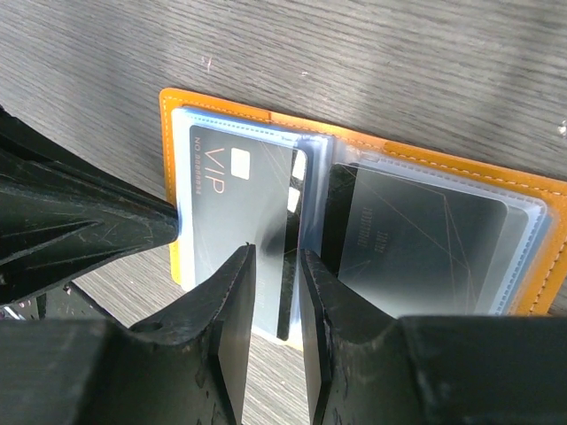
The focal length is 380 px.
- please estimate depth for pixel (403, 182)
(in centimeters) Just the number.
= 12.0
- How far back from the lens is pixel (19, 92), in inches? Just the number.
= 9.4
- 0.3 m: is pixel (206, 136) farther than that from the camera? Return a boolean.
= False
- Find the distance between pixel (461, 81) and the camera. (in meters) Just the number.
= 0.108
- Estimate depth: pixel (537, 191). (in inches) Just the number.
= 4.2
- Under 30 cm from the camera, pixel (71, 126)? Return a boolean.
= True
